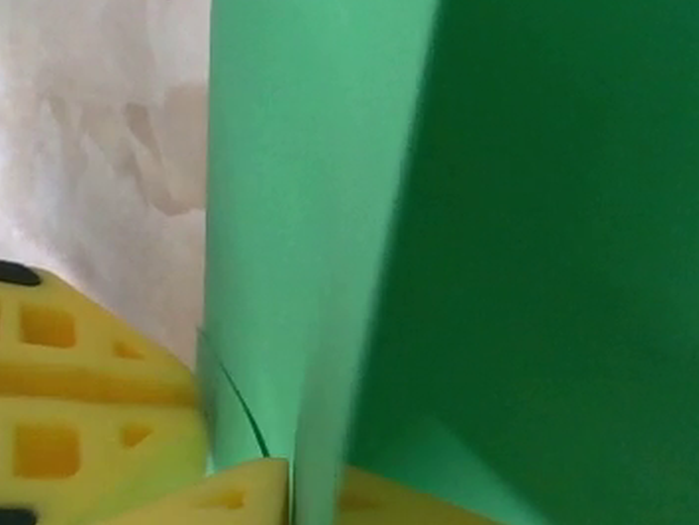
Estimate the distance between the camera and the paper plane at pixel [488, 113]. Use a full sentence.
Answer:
From the look of it, the paper plane at pixel [488, 113] is 8.6 centimeters from the camera.
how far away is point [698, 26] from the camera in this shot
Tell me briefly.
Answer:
Measured from the camera, point [698, 26] is 7.2 centimeters away.
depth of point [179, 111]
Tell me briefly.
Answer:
Point [179, 111] is at a depth of 13.9 centimeters.
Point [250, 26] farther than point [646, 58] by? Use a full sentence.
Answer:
The additional distance from the camera to point [250, 26], beyond point [646, 58], is 4.2 centimeters.
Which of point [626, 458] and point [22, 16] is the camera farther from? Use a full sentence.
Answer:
Checking point [626, 458] against point [22, 16], the farther from the camera turns out to be point [22, 16].
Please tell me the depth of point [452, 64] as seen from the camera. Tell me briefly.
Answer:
Along the camera's viewing axis, point [452, 64] is 8.5 centimeters out.
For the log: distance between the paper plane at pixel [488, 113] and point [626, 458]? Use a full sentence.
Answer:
The distance from the paper plane at pixel [488, 113] to point [626, 458] is 4.0 centimeters.
